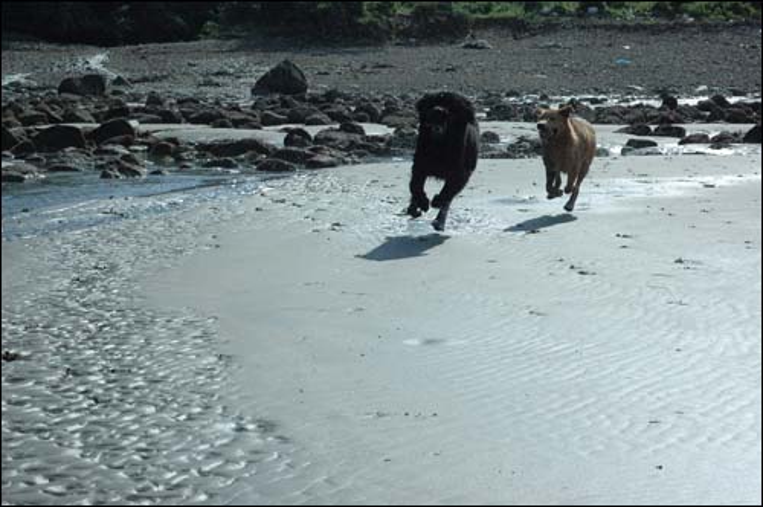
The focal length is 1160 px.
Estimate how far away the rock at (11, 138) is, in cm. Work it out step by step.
Endpoints: (4, 126), (4, 151)
Real span ~ 38.7 cm
Apparent span = 151 - 126 = 25 px
Depth = focal length * real span / apparent span = 1160 * 38.7 / 25 = 1795.7 cm
